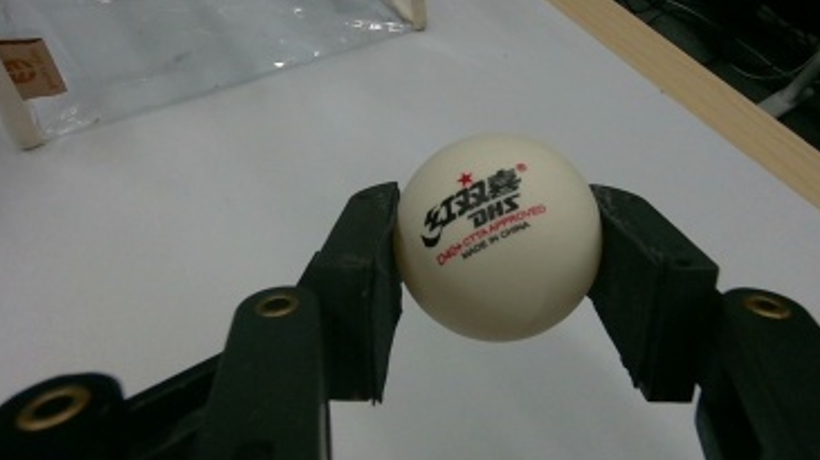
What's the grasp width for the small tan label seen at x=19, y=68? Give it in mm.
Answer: 18 mm
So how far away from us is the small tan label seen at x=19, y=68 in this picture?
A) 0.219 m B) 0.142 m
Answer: A
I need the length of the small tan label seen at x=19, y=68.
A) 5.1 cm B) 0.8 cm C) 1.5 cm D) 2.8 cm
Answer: D
